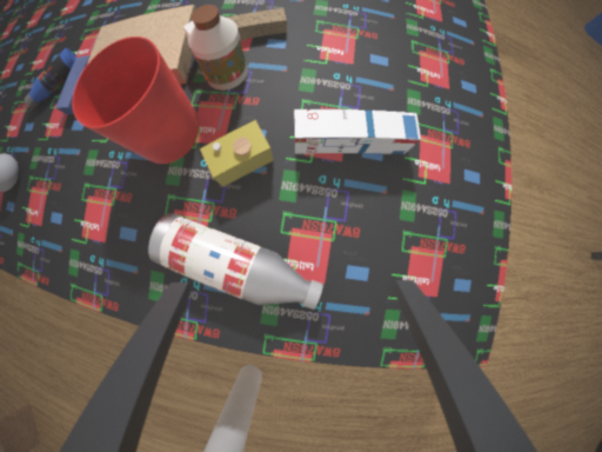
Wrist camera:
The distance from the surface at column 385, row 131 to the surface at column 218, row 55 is 21 cm.
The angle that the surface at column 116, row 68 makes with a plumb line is 2°.
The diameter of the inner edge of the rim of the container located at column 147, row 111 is 10 cm.
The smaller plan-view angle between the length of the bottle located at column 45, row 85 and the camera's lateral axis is 39°.
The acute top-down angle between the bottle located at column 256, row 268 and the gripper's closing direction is 20°.
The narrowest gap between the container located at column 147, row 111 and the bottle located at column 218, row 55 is 4 cm.
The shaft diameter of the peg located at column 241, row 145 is 2 cm.
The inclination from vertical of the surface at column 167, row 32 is 90°.
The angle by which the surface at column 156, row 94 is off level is 88°.
